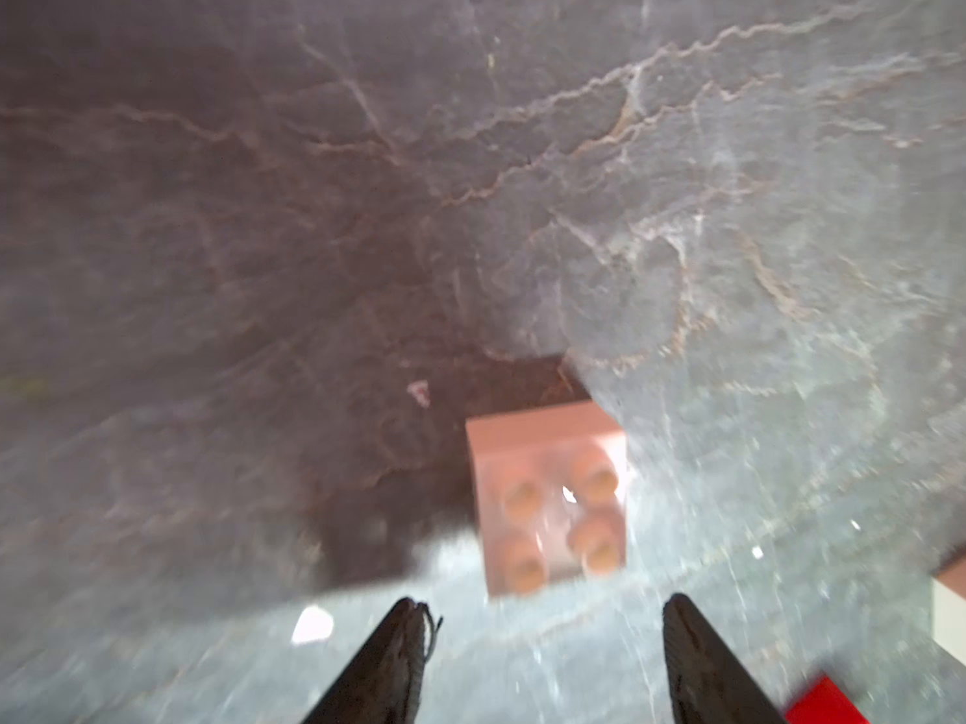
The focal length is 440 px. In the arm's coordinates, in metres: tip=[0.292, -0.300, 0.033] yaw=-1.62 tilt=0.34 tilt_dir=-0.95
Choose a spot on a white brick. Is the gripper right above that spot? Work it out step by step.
White brick: at (547, 497)
Spot straight below the gripper: (521, 557)
Gap right in the image ≈ 0.002 m
Gap up in the image ≈ 0.027 m
Image right, in the arm's axes = (cos(yaw), sin(yaw)) = (cos(-1.62), sin(-1.62)) = (-0.049, -0.999)
Image up, in the arm's axes = (-sin(yaw), cos(yaw)) = (0.999, -0.049)
Move = gap right × image right + gap up × image up = 0.002 × (-0.049, -0.999) + 0.027 × (0.999, -0.049) = (0.027, -0.003) m
Target = tip + move = (0.292, -0.300) + (0.027, -0.003) = (0.319, -0.303) m
Distance to move = √(0.027² + (-0.003)²) = 0.027 m
Lined up (within 0.02 m)? 0.027 ≥ 0.02, so no
